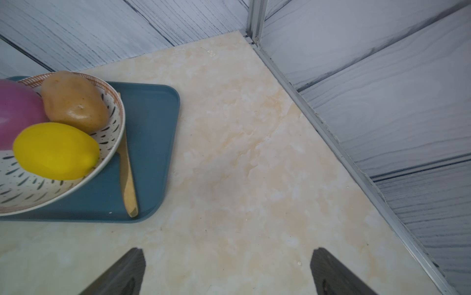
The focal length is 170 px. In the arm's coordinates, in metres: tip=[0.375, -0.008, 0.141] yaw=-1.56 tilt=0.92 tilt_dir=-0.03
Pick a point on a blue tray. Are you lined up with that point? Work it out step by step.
Blue tray: pixel (95, 204)
Going straight down, the gripper lands at: (228, 244)
Error right in the image ≈ -0.176 m
Error up in the image ≈ 0.042 m
Image right, in the arm's axes = (cos(yaw), sin(yaw)) = (cos(-1.56), sin(-1.56)) = (0.011, -1.000)
Image up, in the arm's axes = (-sin(yaw), cos(yaw)) = (1.000, 0.011)
Move = error right × image right + error up × image up = -0.176 × (0.011, -1.000) + 0.042 × (1.000, 0.011) = (0.040, 0.176) m
Goal = tip + move = (0.375, -0.008) + (0.040, 0.176) = (0.415, 0.168) m
Distance to move = √(0.040² + 0.176²) = 0.180 m
Lined up (within 0.02 m)? 0.180 ≥ 0.02, so no
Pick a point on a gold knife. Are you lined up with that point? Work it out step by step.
Gold knife: pixel (126, 182)
Going straight down, the gripper lands at: (228, 244)
Error right in the image ≈ -0.141 m
Error up in the image ≈ 0.069 m
Image right, in the arm's axes = (cos(yaw), sin(yaw)) = (cos(-1.56), sin(-1.56)) = (0.011, -1.000)
Image up, in the arm's axes = (-sin(yaw), cos(yaw)) = (1.000, 0.011)
Move = error right × image right + error up × image up = -0.141 × (0.011, -1.000) + 0.069 × (1.000, 0.011) = (0.067, 0.142) m
Goal = tip + move = (0.375, -0.008) + (0.067, 0.142) = (0.442, 0.134) m
Distance to move = √(0.067² + 0.142²) = 0.157 m
Lined up (within 0.02 m)? 0.157 ≥ 0.02, so no
